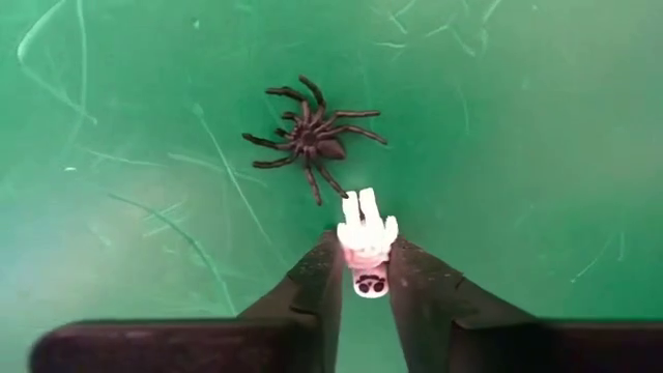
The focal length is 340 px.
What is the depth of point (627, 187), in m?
0.107
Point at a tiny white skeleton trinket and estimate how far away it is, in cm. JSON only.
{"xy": [368, 230], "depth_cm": 9.6}
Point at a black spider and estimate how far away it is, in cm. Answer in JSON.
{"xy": [312, 136], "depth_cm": 8.5}
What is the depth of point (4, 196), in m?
0.088
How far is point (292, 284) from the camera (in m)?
0.071
